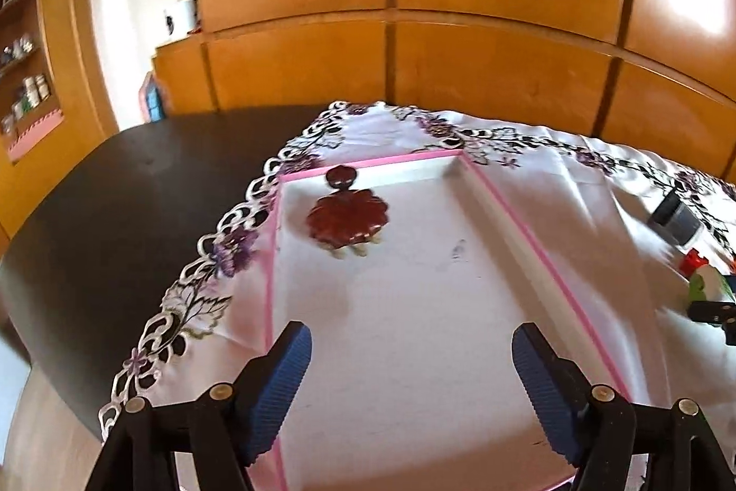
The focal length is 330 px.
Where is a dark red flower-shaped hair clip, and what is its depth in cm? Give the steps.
Position in the image: (347, 218)
Opposite edges: (317, 242), (364, 189)
Size in the image = √((364 - 317)² + (242 - 189)²) = 71 px
Actual size ≈ 5.6 cm
Distance = focal length · actual size / size in the image = 330 · 5.6 / 71 = 26.0 cm
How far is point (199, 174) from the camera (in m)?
0.360
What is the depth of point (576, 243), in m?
0.274
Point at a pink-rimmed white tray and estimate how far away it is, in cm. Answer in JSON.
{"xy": [539, 260], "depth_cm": 21.8}
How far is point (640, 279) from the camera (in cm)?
24.4
